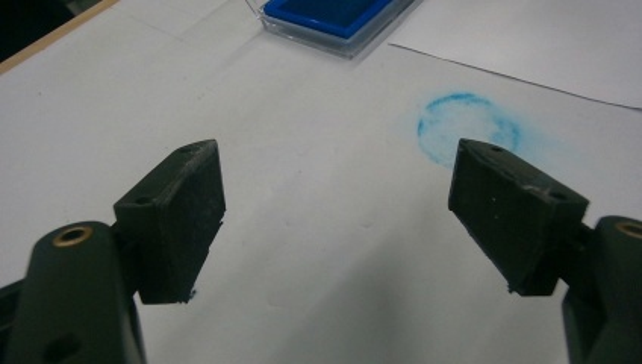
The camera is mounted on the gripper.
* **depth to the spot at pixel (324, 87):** 201 millimetres
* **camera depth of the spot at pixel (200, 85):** 232 millimetres
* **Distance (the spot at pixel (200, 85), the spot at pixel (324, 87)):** 93 millimetres
